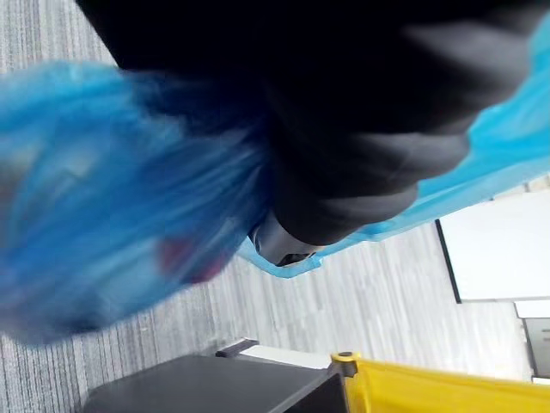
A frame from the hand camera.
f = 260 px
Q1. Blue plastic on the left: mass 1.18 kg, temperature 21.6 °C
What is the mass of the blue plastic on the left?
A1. 1.18 kg

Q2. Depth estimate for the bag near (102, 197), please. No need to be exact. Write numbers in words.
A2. eight centimetres

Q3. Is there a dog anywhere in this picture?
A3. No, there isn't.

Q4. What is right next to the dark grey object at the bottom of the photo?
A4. A bright yellow object.

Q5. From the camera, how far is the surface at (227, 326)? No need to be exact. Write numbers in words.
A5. seventy-two centimetres

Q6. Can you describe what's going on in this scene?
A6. A black gripper is in front of translucent blue plastic that looks like bags, with the bunch on the left blurred. Below are a dark grey object and something bright yellow, and the floor behind is grey and streaky. A white panel with a dark edge is visible on the right.

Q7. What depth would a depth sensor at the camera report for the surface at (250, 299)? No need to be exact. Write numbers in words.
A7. seventy-nine centimetres

